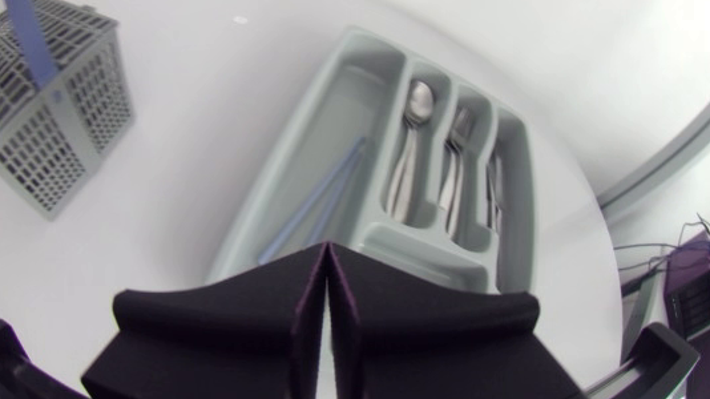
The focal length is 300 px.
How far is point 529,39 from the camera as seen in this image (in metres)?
0.493

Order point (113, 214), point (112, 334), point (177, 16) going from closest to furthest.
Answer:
point (112, 334)
point (113, 214)
point (177, 16)

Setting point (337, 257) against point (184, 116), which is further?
point (184, 116)

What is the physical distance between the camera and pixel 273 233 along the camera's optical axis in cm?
24.6

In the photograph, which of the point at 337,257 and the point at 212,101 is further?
the point at 212,101

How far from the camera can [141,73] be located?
266 millimetres

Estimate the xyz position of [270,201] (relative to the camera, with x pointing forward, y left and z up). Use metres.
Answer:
(0.253, 0.072, -0.002)

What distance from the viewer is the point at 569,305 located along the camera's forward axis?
33.3cm

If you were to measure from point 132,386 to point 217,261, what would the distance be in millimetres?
173

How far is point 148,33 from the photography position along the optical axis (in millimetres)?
294

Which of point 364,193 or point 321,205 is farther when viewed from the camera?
point 321,205

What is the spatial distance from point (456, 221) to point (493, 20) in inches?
17.95

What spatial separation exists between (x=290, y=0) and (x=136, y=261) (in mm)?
458

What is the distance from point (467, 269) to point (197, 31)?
1.426 feet

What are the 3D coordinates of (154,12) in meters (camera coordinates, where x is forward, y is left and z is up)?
(0.316, 0.299, 0.276)

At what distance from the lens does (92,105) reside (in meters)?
0.167

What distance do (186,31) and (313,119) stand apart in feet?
0.758

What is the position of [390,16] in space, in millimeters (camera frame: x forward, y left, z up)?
(500, -74, 346)

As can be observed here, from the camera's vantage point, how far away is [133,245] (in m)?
0.197

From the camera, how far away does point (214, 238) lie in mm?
228

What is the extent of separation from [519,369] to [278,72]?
1.202 feet

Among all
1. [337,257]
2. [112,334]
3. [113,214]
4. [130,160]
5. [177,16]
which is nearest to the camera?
[337,257]

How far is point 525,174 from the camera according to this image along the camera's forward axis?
33.7cm
